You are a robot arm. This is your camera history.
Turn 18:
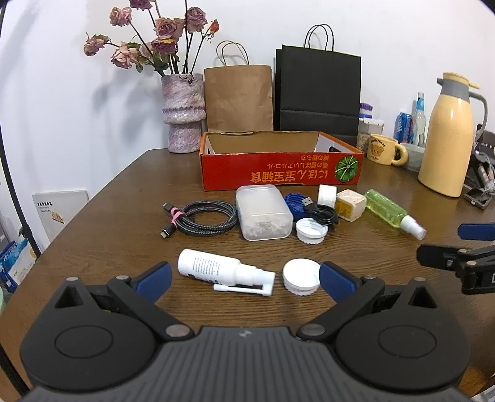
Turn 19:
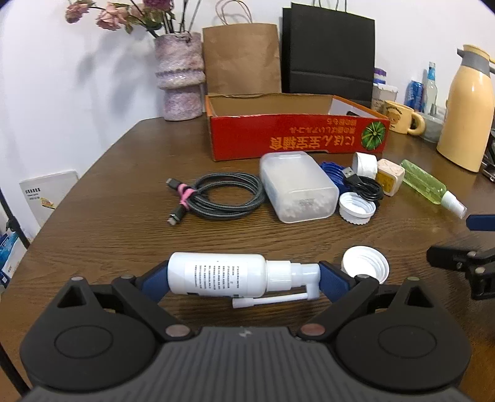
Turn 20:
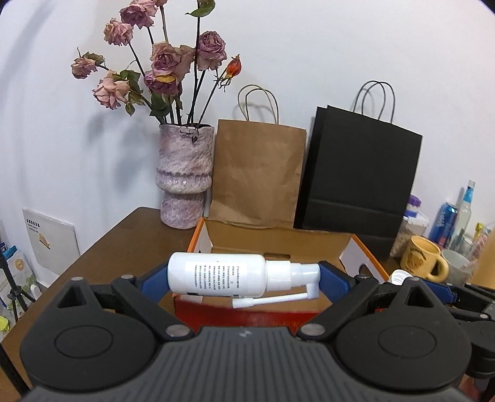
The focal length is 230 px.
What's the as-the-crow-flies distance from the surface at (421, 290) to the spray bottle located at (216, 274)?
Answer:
Roughly 10.4 centimetres.
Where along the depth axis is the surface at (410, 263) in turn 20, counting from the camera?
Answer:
Looks like 44.1 centimetres.
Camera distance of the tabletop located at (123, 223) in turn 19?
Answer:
Maybe 23.0 centimetres.
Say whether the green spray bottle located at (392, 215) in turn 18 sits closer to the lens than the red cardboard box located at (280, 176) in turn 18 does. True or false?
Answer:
true
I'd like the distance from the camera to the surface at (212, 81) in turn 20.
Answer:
Roughly 50.2 centimetres.
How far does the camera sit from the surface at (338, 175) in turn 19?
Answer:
Close to 25.9 centimetres.
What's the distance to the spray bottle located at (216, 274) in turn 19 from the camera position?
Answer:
The depth is 12.3 centimetres.
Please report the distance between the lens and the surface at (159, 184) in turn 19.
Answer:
Looks like 29.4 centimetres.
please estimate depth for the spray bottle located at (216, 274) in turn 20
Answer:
It's roughly 12.4 centimetres from the lens.
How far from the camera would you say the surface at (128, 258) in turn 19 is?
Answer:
18.9 centimetres or so.
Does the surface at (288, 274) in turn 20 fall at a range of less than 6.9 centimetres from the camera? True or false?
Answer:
false
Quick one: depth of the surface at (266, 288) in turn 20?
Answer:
12.8 centimetres from the camera.
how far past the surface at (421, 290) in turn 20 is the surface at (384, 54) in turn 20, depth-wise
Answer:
The gap is 35.5 centimetres.
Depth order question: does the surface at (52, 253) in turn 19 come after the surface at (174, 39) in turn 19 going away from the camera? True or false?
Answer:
false
